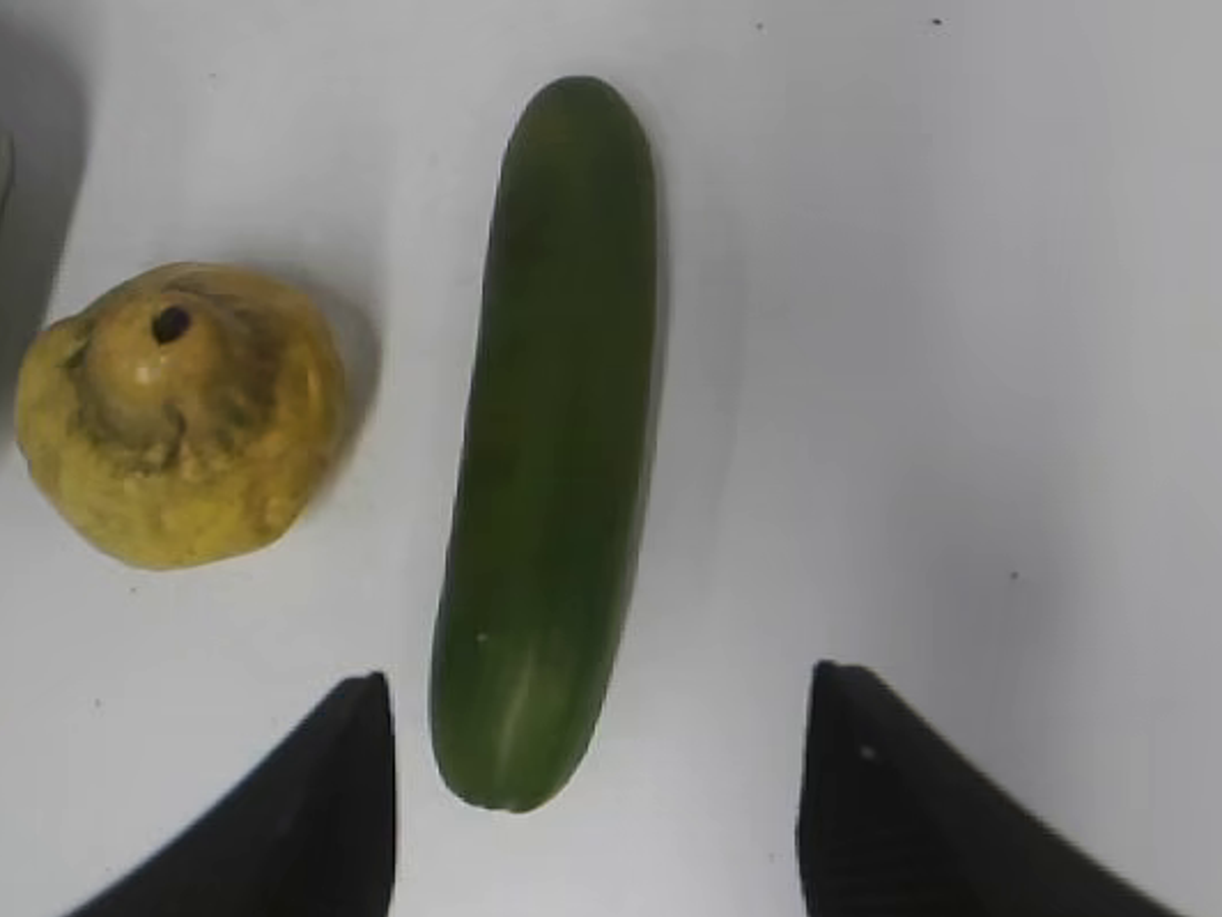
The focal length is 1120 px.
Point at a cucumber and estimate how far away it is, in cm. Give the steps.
Position in the image: (550, 437)
Endpoints: (507, 809), (607, 83)
Size in pixels = √((607 − 507)² + (809 − 83)²) = 733 px
Actual size ≈ 17.3 cm
Distance = focal length × actual size ÷ size in pixels = 1120 × 17.3 ÷ 733 = 26.4 cm
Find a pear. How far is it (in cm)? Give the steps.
Position in the image: (175, 414)
Endpoints: (39, 491), (337, 342)
Size in pixels = √((337 − 39)² + (491 − 342)²) = 333 px
Actual size ≈ 7.2 cm
Distance = focal length × actual size ÷ size in pixels = 1120 × 7.2 ÷ 333 = 24.2 cm
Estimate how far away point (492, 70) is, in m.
0.305
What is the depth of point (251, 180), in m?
0.306
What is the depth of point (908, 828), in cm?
8.7
